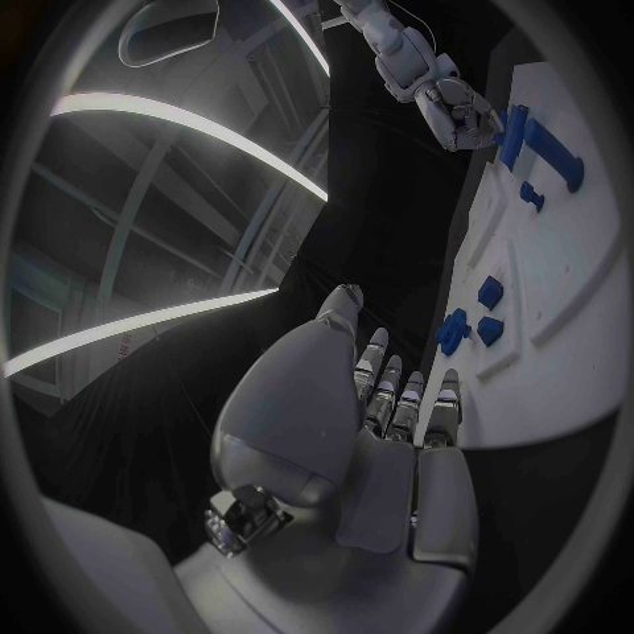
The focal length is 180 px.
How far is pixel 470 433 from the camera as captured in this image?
9.0 centimetres

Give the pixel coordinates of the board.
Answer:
[555,344]

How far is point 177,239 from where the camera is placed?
1810mm

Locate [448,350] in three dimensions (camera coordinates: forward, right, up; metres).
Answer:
(0.183, 0.155, -0.032)

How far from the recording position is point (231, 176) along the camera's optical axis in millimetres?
2037

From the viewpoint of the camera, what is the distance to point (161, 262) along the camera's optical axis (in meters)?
1.765

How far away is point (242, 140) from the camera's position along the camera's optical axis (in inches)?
50.05

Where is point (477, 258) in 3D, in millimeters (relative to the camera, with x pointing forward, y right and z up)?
(177, 207, 63)

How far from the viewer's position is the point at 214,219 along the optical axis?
2.074 meters

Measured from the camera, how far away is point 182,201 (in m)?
1.652

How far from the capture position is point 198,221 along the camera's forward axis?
191.6 cm
